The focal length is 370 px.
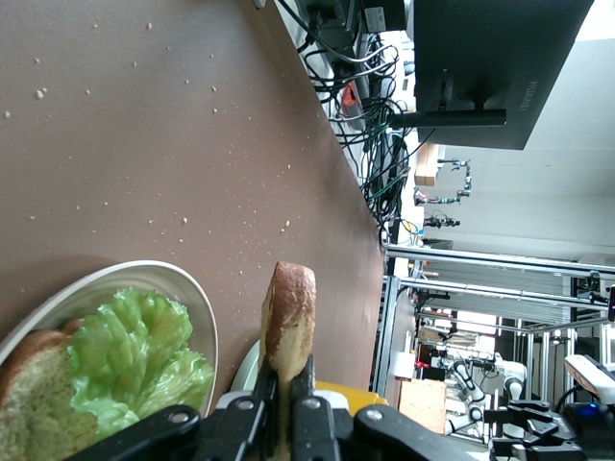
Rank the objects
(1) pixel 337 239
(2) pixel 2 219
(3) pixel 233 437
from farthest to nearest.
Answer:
(1) pixel 337 239 → (2) pixel 2 219 → (3) pixel 233 437

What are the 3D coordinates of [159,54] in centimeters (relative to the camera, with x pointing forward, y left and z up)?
(27.0, 11.1, 13.2)

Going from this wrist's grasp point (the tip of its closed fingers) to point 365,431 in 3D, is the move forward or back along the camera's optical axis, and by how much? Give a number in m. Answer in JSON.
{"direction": "back", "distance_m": 0.061}

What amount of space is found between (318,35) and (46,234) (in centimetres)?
46.4

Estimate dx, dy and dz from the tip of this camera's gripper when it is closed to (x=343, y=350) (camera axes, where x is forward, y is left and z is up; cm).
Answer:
(74.3, -8.9, -21.9)

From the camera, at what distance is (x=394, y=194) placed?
3.846 ft

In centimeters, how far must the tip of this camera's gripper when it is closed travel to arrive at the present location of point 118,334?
11.1

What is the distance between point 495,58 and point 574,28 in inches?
5.48

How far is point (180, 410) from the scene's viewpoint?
0.111 metres

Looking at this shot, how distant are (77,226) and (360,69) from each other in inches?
21.40

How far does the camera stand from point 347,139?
2.545ft

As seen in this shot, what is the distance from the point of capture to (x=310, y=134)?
56.7 cm

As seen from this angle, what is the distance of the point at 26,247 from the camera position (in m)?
0.196

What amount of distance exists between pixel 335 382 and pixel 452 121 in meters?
0.687

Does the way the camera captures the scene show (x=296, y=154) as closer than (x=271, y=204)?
No

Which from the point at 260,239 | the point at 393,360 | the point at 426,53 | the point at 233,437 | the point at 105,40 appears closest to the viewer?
the point at 233,437

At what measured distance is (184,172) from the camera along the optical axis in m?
0.306

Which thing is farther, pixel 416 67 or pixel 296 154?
pixel 416 67

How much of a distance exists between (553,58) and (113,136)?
2.899ft

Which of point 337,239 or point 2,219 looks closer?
point 2,219

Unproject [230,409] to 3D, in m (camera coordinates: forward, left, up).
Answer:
(0.114, 0.025, -0.054)

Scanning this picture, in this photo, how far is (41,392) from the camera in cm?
18.2

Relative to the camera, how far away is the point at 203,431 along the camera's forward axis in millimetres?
110

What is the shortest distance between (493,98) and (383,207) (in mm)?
441

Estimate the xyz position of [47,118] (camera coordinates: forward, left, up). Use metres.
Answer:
(0.200, 0.143, 0.063)

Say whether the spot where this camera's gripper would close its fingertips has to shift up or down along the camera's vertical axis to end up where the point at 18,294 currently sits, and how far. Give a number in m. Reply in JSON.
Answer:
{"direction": "up", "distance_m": 0.031}

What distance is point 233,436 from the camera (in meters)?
0.094
